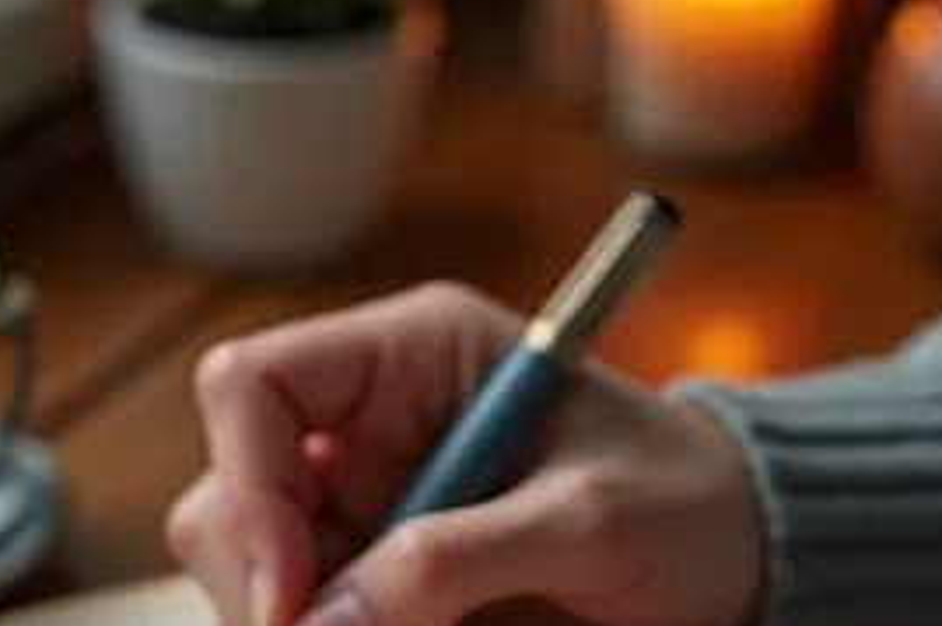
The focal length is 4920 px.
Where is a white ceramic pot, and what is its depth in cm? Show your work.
Pixel: (260, 131)
Edges: (110, 124), (411, 138)
Size in the image = √((411 - 110)² + (138 - 124)²) = 301 px
Physical size ≈ 7.2 cm
Distance = focal length × physical size / size in the image = 4920 × 7.2 / 301 = 117.7 cm
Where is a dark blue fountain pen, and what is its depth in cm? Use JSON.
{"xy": [463, 473], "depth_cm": 96.9}
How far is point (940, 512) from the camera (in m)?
1.000
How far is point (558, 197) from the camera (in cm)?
124.3
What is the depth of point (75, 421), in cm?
111.9
